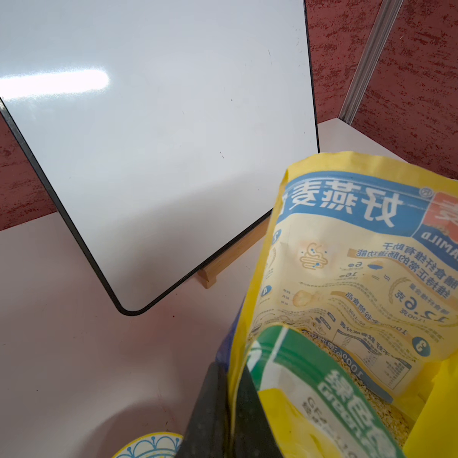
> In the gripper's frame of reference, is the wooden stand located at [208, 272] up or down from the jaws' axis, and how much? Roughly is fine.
5 in down
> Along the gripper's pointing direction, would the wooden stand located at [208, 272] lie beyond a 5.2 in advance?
yep
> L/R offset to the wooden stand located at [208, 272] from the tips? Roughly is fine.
1 in left
